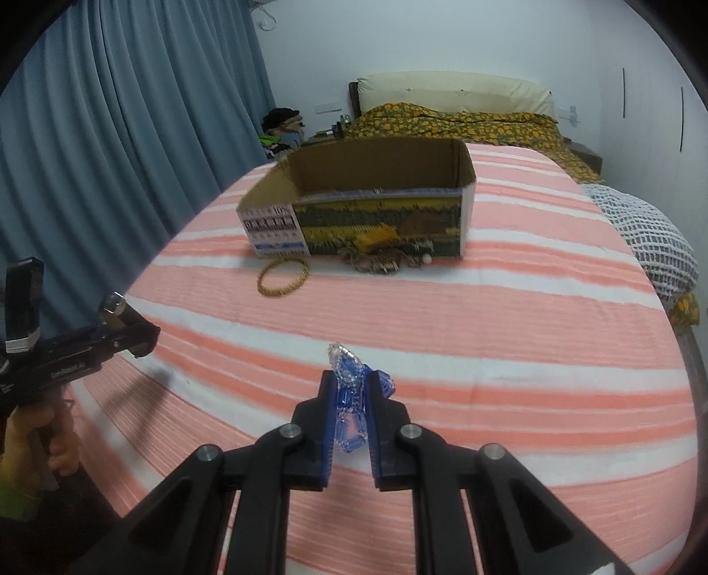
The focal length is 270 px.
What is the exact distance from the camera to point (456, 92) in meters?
1.524

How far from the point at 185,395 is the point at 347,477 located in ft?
0.612

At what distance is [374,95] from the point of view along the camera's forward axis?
174.5 cm

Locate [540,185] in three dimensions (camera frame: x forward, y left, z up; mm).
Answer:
(391, -369, 233)

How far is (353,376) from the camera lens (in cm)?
12.6

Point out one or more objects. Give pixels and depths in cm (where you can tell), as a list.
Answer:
- bead necklace [350, 398]
- box [376, 195]: 25.6 cm
- gold bangle [283, 277]

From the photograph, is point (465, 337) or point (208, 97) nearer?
point (465, 337)

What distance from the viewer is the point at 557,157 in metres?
1.194

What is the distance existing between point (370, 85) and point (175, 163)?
163.1 cm

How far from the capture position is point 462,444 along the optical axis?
16.4 centimetres

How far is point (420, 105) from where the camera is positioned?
1681 mm

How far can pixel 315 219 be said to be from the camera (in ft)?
0.983

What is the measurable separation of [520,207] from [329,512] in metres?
0.453

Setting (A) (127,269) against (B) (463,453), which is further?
(A) (127,269)

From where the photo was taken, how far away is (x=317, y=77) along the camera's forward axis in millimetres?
1837

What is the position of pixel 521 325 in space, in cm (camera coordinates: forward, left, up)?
(21.6, -16.0, -1.8)

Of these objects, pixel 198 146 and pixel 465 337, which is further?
pixel 198 146

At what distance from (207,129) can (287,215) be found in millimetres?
1734
